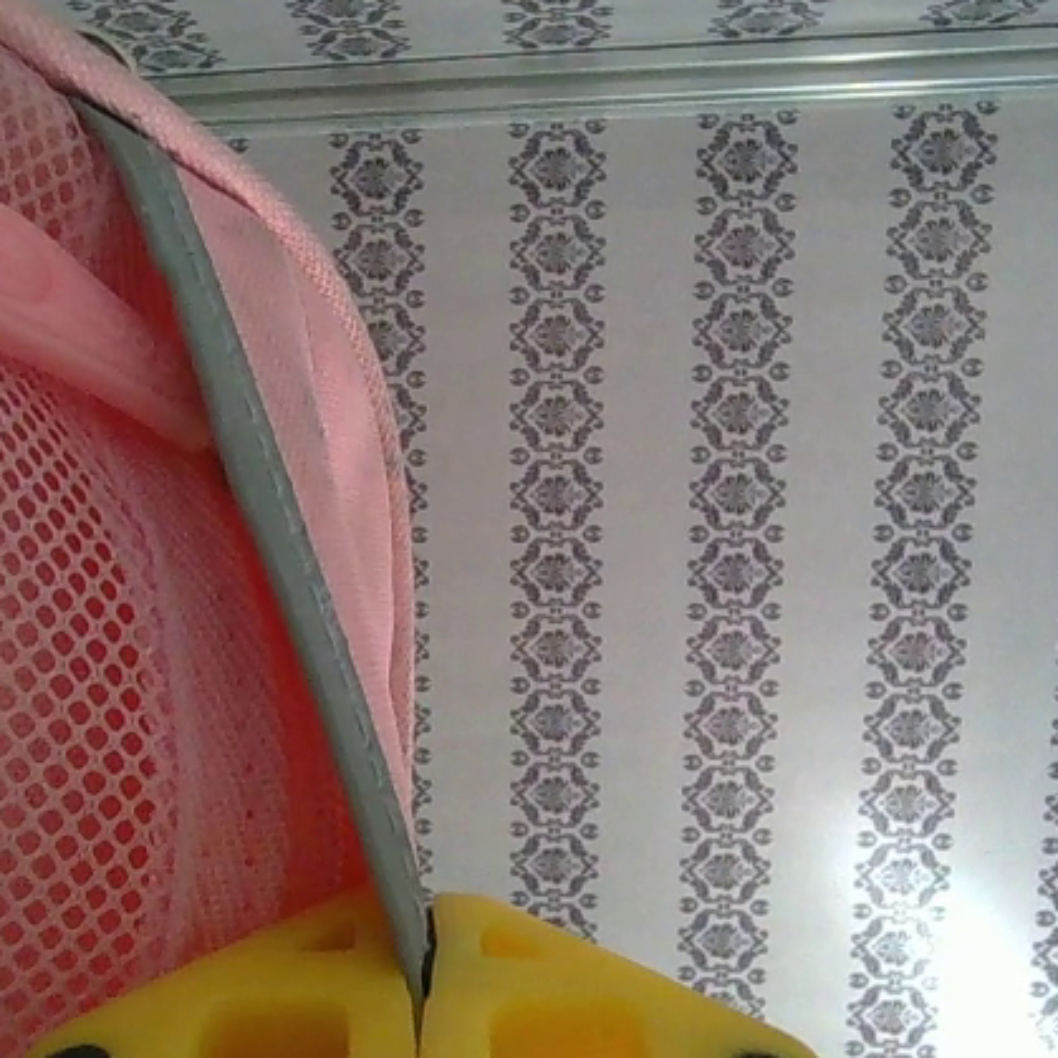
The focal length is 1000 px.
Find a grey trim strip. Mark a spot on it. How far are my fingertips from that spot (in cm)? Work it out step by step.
Where the fingertips would meet: at (421, 944), depth ~ 9.4 cm
Grey trim strip: at (241, 422), depth ~ 8.2 cm
Forward = object depth - fingertip depth = 8.2 - 9.4 = -1.2 cm
Right of the fingertips ~ -1.5 cm
Down from the fingertips ~ -4.7 cm
Straight-line distance = sqrt(forward**2 + right**2 + down**2) = sqrt((-1.2)**2 + (-1.5)**2 + (-4.7)**2) = 5.1 cm
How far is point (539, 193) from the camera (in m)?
0.729
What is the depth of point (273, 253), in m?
0.100
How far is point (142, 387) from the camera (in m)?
0.091
